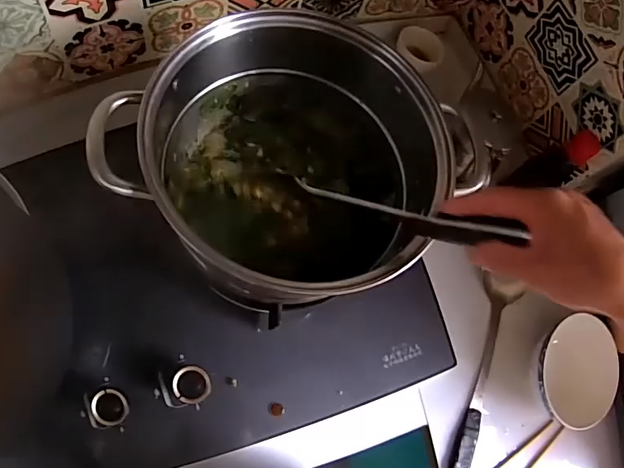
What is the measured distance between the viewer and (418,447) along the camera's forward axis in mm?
583

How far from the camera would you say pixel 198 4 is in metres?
0.540

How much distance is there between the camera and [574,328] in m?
0.607

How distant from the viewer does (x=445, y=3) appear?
0.706m

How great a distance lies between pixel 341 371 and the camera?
0.581 meters

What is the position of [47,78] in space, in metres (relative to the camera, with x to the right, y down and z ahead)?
(-0.316, -0.203, 0.536)

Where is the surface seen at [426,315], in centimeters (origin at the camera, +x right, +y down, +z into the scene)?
(14.9, 10.0, 62.2)

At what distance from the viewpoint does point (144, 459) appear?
0.541 metres

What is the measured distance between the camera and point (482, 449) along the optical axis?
590 millimetres

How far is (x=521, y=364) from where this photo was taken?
2.079ft

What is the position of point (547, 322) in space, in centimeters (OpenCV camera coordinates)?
(35.1, 11.7, 66.4)

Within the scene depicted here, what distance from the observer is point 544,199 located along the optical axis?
27.6 cm
